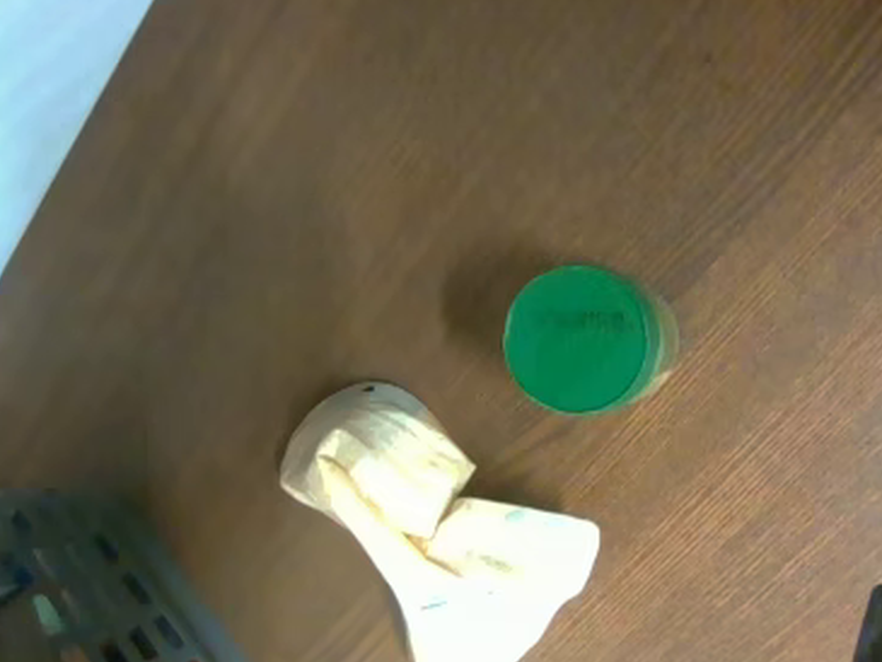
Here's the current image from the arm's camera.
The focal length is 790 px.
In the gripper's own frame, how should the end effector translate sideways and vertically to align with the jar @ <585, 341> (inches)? Right by 2.1 in, down by 2.8 in
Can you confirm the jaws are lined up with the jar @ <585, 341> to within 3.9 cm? No
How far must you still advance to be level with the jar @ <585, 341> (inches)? 9.5 in
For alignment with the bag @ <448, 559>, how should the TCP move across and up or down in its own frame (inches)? Left by 0.3 in, down by 7.7 in
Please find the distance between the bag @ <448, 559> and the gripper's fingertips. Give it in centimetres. 31.3 cm
